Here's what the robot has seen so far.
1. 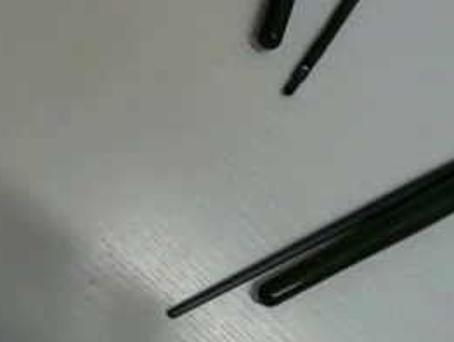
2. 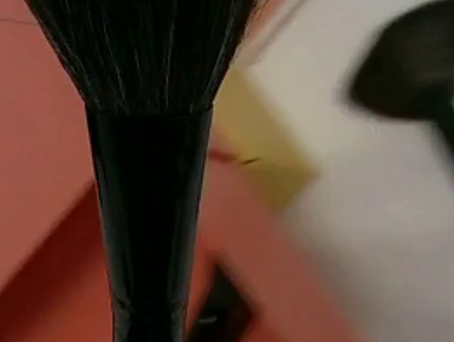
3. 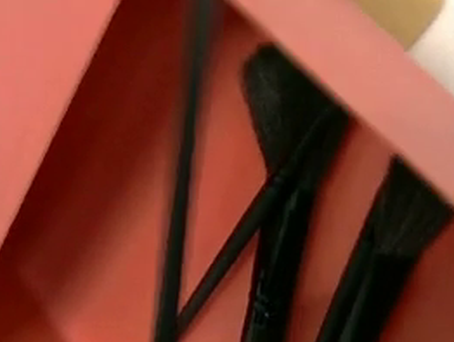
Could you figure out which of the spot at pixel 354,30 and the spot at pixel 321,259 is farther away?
spot at pixel 321,259

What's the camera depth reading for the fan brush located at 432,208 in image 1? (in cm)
29.7

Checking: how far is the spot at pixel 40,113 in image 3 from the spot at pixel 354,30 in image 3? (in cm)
7.9

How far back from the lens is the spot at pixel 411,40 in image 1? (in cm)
31.1

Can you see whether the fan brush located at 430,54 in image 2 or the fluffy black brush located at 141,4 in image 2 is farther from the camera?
fan brush

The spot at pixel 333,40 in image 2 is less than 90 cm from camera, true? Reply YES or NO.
YES

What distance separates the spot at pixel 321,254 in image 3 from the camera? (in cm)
20.7

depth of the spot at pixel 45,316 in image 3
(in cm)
28.6

